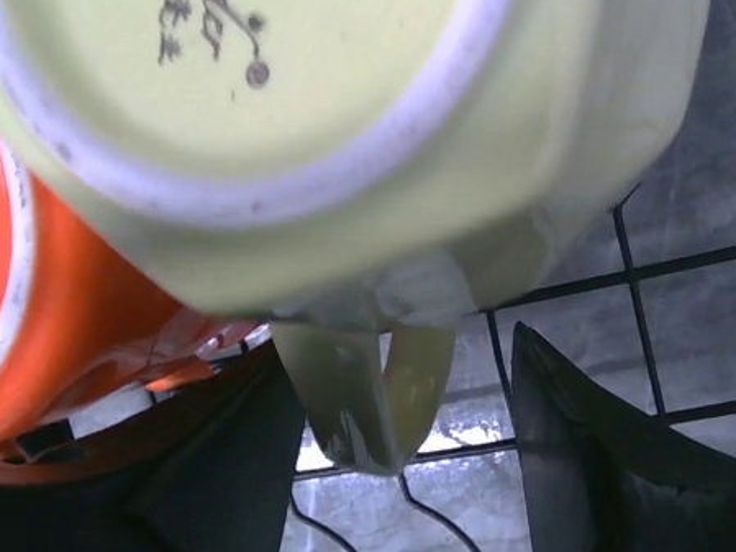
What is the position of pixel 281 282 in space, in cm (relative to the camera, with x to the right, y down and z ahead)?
(-0.7, 0.1, 5.5)

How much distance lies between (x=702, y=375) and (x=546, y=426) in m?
0.086

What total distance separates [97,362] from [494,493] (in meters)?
0.129

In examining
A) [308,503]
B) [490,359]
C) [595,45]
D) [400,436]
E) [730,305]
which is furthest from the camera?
[308,503]

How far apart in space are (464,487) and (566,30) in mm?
171

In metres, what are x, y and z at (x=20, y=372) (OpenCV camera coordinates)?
(-0.048, 0.013, 0.095)

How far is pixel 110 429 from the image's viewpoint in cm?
9.4

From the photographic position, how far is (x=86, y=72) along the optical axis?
53mm

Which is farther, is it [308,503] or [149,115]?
[308,503]

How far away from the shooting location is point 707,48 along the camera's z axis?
15.3 centimetres

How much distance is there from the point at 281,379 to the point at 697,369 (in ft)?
0.371

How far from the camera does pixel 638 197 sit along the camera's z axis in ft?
0.537

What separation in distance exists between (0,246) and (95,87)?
0.049m

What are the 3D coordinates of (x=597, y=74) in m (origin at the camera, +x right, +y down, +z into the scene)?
(0.017, -0.015, 0.046)

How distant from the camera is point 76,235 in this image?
9.2cm

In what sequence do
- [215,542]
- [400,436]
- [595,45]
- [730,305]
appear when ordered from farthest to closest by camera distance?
[730,305] > [400,436] > [215,542] > [595,45]

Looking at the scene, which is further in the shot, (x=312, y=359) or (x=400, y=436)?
(x=400, y=436)

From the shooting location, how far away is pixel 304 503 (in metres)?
0.212

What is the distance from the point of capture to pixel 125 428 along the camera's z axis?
9.4cm

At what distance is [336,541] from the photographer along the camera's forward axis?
0.688 ft

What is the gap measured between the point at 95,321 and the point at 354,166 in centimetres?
6.5

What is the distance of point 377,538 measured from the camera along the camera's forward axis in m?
0.205

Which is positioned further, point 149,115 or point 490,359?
point 490,359
